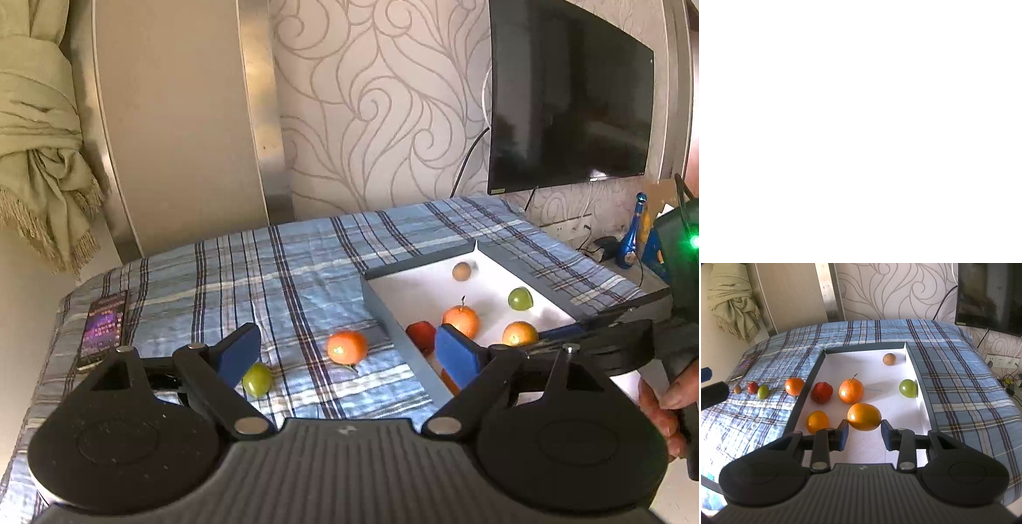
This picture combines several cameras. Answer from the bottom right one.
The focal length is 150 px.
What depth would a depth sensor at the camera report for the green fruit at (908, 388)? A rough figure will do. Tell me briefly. Around 0.21 m.
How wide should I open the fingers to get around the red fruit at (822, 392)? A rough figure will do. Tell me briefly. About 0.03 m, judging by the image.
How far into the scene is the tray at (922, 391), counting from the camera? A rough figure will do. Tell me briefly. The tray at (922, 391) sits about 0.19 m away.
